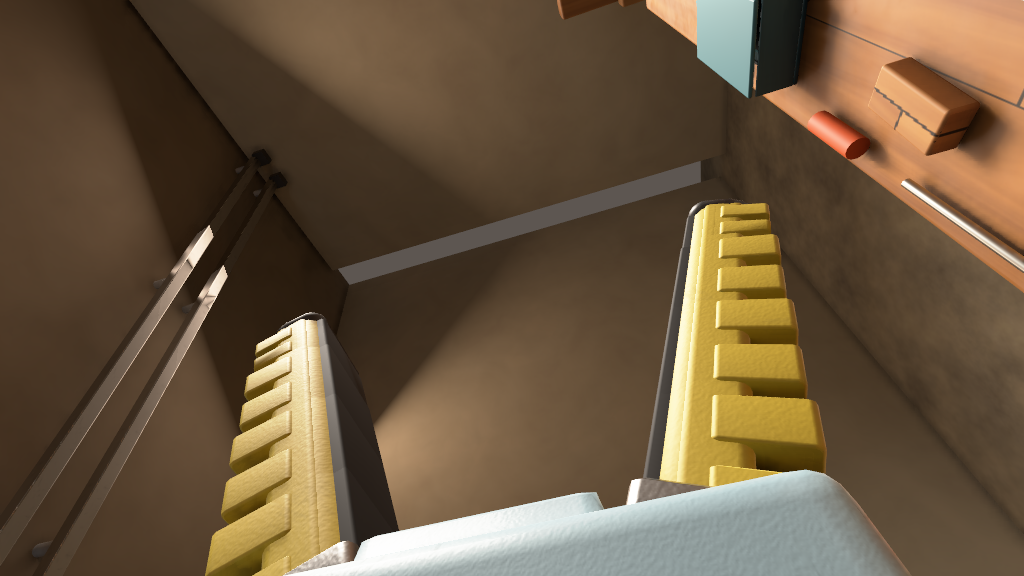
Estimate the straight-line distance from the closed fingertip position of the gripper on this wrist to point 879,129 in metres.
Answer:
0.442

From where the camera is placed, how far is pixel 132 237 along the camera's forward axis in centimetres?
167.9

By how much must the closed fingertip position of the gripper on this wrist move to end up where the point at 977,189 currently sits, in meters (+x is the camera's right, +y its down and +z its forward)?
(0.332, -0.074, 0.190)

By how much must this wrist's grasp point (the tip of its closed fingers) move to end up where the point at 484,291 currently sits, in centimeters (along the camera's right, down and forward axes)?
(-16.0, 1.7, 258.1)

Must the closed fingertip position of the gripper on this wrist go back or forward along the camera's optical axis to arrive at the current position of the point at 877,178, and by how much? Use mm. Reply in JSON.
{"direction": "forward", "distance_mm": 285}

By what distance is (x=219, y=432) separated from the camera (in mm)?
1819

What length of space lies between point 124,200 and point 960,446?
2962 millimetres

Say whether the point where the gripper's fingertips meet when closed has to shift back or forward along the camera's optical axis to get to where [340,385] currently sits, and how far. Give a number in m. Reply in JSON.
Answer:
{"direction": "back", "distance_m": 0.028}

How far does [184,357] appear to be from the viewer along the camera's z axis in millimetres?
1756

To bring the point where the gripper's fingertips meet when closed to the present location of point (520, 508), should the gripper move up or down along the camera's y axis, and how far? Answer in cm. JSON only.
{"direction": "down", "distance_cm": 2.3}

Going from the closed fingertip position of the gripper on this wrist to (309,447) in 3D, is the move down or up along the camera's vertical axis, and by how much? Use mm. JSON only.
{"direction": "down", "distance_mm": 26}

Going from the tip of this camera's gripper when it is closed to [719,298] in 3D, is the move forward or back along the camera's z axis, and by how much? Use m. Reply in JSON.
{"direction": "back", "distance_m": 0.052}

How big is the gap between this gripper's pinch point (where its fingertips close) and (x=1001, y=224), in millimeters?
385

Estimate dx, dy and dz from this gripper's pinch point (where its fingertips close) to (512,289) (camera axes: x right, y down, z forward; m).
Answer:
(0.004, 0.005, 2.525)

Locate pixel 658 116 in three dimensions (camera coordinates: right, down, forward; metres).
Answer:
(0.786, -0.920, 2.490)

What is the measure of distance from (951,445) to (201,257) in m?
2.866

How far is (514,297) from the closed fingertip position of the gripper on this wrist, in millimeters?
2474

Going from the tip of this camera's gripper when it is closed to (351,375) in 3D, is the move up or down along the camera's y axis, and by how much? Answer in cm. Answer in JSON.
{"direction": "down", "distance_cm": 2.2}

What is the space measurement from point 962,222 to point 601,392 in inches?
69.77

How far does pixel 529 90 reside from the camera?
233.8cm
